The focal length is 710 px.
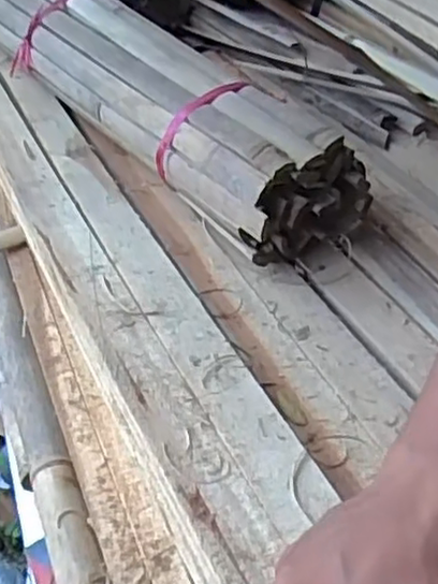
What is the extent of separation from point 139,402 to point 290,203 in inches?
9.10

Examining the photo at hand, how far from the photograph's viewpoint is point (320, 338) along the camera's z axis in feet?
2.038

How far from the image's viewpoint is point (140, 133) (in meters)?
0.734

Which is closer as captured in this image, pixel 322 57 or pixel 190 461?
pixel 190 461

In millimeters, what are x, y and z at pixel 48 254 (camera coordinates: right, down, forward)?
(-166, -36, 695)

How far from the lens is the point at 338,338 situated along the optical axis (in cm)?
62.2

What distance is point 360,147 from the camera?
0.870m

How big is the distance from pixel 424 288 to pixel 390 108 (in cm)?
30.9

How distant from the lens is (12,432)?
32.65 inches

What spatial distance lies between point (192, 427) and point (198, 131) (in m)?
0.299

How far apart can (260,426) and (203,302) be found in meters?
0.149

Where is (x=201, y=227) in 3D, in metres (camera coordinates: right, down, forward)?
(-0.018, -0.066, 0.725)

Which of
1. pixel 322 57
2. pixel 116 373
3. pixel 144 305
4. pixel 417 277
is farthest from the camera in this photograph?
pixel 322 57

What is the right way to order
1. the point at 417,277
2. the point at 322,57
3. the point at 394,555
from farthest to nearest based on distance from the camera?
1. the point at 322,57
2. the point at 417,277
3. the point at 394,555

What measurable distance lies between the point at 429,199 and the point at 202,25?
504mm

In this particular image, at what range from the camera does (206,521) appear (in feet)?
1.530

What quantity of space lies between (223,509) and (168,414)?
91 mm

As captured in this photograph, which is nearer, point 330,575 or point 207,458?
point 330,575

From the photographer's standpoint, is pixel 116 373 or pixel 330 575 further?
pixel 116 373

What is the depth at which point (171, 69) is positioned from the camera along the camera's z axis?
743 mm

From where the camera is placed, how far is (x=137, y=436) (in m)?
0.539

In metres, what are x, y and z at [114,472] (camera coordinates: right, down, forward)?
(-0.089, 0.154, 0.605)

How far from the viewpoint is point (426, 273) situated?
0.693m
